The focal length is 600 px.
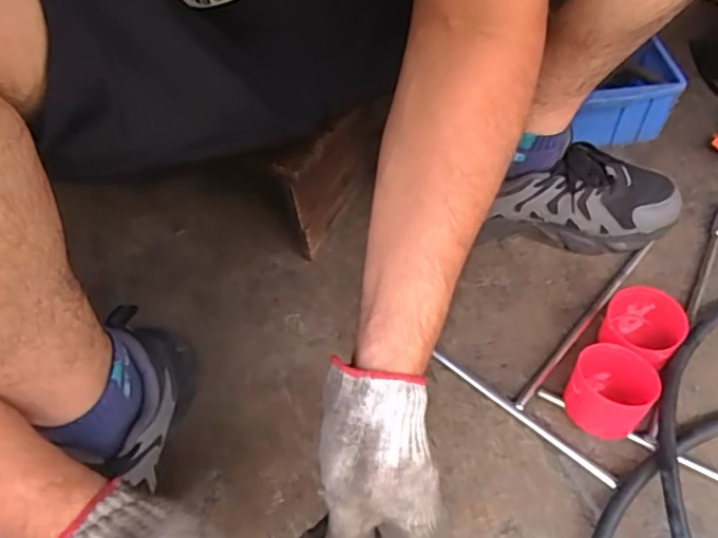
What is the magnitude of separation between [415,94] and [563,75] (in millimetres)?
157

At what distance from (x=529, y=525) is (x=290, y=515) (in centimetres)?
19.2

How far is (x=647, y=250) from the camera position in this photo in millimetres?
623

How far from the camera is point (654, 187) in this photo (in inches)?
24.21

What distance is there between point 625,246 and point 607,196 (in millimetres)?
65

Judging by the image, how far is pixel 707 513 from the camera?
471 mm

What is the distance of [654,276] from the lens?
609mm

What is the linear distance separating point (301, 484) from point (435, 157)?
303mm

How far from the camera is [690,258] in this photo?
623 millimetres

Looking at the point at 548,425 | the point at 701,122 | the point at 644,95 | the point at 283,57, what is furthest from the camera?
the point at 701,122

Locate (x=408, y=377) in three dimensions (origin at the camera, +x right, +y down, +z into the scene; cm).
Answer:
(2.8, 6.2, 34.7)

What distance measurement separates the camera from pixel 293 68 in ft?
1.450

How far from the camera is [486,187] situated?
1.182ft

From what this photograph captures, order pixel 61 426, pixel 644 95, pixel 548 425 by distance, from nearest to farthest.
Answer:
pixel 61 426 → pixel 548 425 → pixel 644 95

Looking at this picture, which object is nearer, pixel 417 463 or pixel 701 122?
pixel 417 463

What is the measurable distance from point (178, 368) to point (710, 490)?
456mm

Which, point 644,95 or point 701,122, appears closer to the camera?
point 644,95

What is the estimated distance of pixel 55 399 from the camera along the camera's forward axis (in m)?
0.372

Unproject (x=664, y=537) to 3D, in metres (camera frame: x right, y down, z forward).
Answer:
(0.239, 0.210, 0.462)

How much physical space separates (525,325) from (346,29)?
321mm

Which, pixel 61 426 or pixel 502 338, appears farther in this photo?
pixel 502 338

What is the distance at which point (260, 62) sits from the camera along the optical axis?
423 mm

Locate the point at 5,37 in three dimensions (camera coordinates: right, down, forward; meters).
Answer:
(-0.124, -0.081, 0.218)
